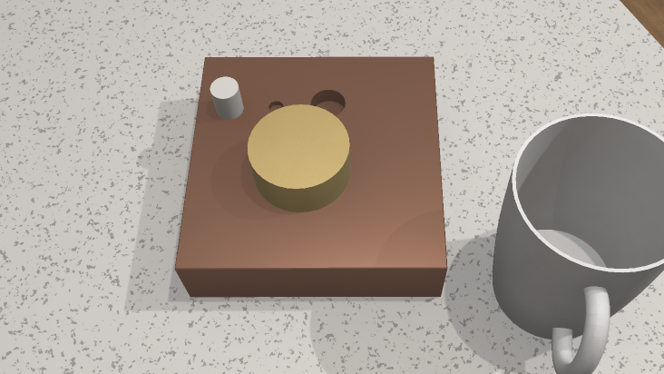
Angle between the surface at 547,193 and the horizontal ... 85°
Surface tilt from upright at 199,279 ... 0°
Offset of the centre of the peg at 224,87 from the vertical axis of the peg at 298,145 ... 2.4 inches
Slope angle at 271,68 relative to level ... 0°
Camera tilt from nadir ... 32°
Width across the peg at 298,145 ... 2.1 inches
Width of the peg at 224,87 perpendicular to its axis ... 0.6 inches
